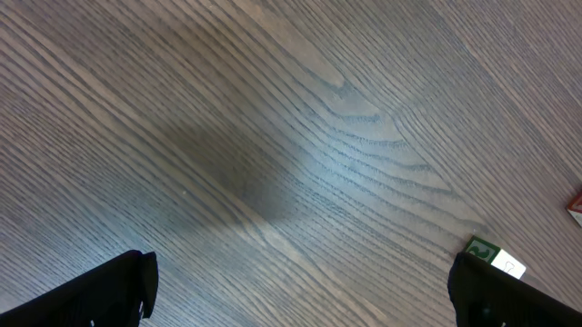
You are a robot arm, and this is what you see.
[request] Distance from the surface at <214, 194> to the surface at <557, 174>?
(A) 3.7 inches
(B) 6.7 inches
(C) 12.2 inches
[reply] C
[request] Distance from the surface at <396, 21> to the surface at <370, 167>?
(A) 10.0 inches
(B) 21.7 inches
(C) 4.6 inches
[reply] C
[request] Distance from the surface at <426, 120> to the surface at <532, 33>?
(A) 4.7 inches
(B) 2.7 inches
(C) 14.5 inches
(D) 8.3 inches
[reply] A
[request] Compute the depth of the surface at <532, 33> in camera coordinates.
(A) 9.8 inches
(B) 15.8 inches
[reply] A
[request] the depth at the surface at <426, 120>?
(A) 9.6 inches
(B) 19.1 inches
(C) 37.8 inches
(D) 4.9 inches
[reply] A
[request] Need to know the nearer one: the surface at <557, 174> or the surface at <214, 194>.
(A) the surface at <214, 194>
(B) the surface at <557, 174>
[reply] A
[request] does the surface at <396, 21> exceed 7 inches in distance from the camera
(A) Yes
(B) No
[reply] A
